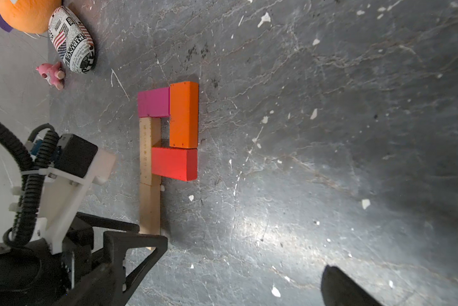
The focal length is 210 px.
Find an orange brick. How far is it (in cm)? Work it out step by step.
Pixel: (182, 91)
Edges: (170, 115), (198, 115)
Size in the image = 198 - 170 = 28 px
Actual size ≈ 2.9 cm
Distance = focal length * actual size / size in the image = 210 * 2.9 / 28 = 21.8 cm
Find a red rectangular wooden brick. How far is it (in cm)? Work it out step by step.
Pixel: (174, 161)
Edges: (173, 178), (175, 148)
Size in the image = sqrt((175 - 173)^2 + (178 - 148)^2) = 30 px
Actual size ≈ 3.0 cm
Distance = focal length * actual size / size in the image = 210 * 3.0 / 30 = 21.0 cm
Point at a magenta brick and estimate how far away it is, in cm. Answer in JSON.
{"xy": [153, 100], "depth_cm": 23.8}
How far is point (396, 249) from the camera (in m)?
0.124
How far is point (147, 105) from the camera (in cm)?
24.6
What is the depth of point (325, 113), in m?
0.143
